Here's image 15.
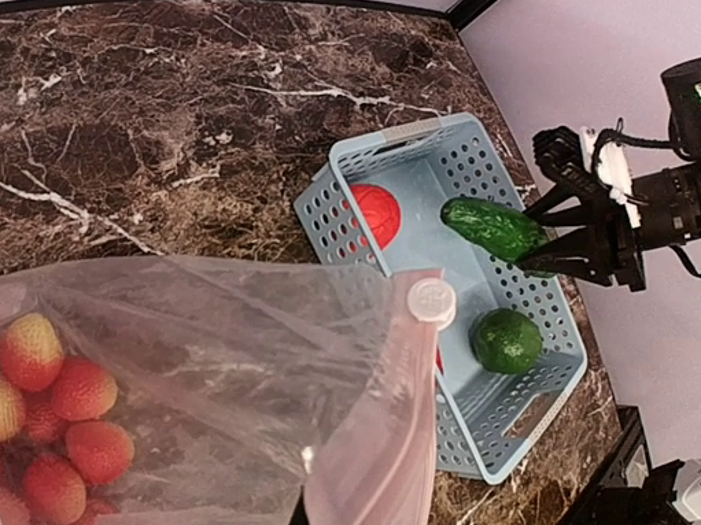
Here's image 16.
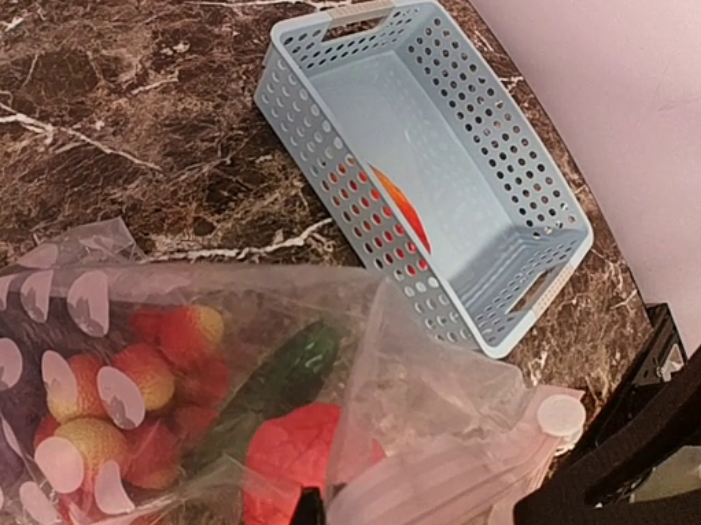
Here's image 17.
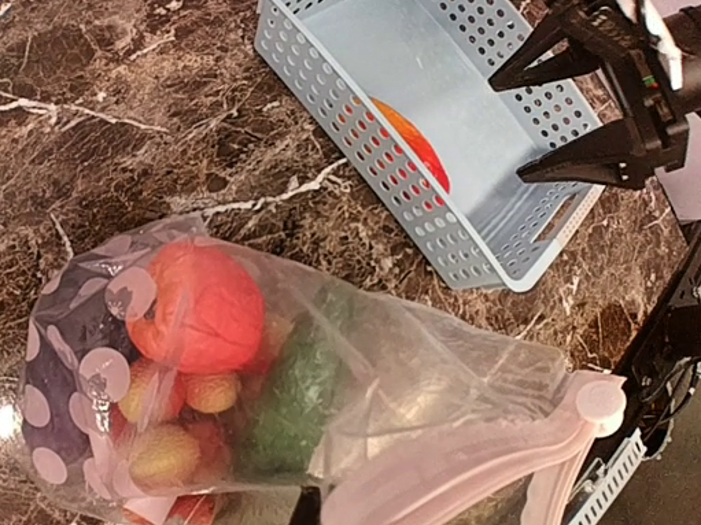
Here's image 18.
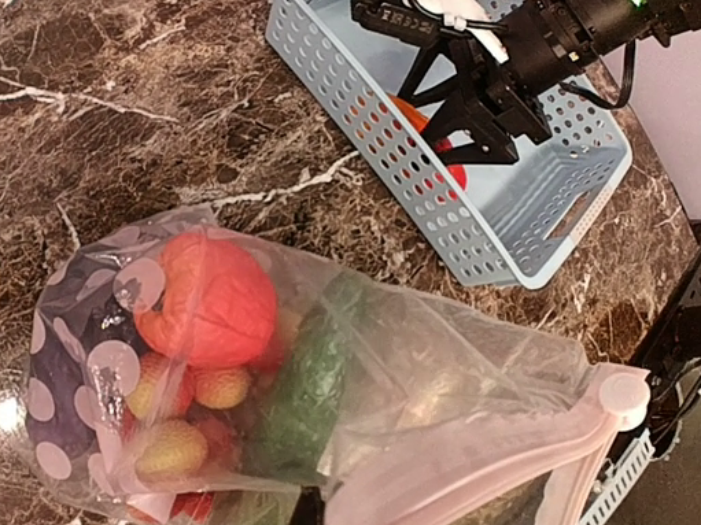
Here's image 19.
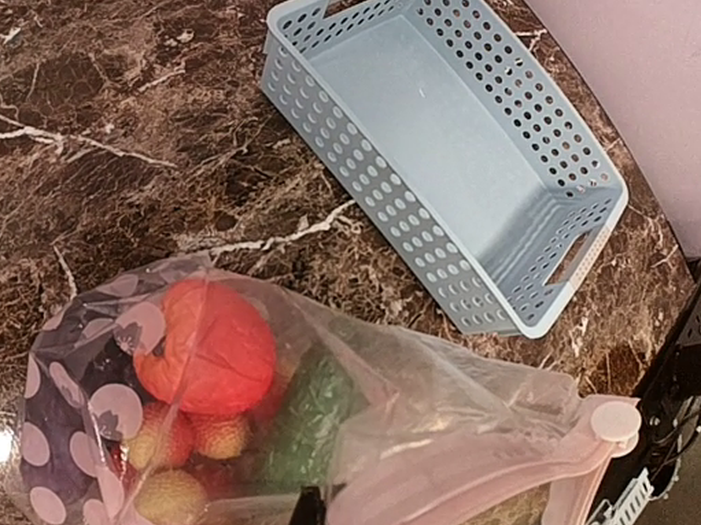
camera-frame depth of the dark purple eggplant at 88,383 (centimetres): 20.0
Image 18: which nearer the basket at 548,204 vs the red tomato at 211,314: red tomato
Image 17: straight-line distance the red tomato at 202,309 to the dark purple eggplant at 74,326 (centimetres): 7.2
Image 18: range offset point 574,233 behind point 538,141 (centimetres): 4.3
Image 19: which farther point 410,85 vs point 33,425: point 410,85
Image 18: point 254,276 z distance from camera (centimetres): 22.8
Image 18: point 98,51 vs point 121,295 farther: point 98,51
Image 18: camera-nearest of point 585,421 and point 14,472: point 585,421
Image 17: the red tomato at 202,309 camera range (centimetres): 20.2
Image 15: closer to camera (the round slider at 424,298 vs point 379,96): round slider at 424,298
